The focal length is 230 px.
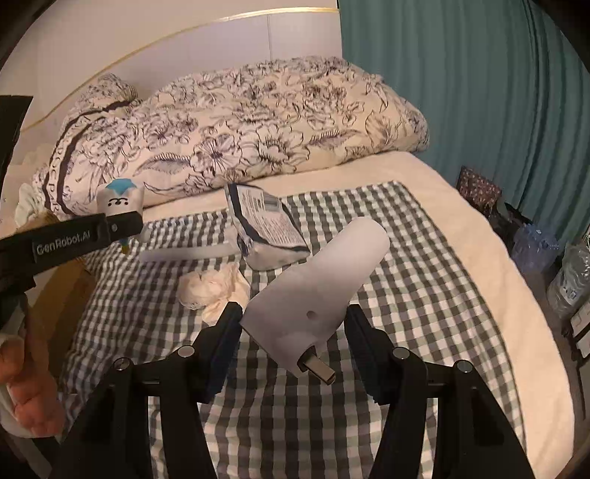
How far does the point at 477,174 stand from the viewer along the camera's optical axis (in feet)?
4.13

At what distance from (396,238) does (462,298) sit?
4.76 inches

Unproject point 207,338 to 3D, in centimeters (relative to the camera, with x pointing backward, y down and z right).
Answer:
(-7.9, 3.8, -3.4)

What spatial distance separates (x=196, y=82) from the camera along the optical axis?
52.8 centimetres

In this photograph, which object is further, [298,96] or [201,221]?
[298,96]

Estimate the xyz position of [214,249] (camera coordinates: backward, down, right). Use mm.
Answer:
(-308, 14, -112)

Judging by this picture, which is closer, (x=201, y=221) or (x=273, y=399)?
(x=273, y=399)

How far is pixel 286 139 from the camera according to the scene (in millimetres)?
425

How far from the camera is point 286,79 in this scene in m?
0.51

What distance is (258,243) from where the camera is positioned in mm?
219

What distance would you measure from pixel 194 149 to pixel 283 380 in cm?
42.7

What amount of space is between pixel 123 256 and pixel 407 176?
55.9 centimetres

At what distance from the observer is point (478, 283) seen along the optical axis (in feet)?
0.67

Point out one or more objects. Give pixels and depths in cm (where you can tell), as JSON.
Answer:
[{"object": "printed packet", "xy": [264, 225], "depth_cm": 25.6}, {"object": "checked cloth", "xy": [406, 296], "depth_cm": 21.6}, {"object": "teal curtain", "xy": [480, 91]}, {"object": "crumpled tissue", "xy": [216, 289], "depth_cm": 21.9}, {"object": "white flat stick", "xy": [182, 253], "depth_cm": 31.1}, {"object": "floral duvet", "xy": [238, 129], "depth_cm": 42.1}]

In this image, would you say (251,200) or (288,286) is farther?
(251,200)

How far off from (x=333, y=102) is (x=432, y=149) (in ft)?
3.67

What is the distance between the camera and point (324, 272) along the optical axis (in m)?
0.12

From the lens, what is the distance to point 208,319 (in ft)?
0.71
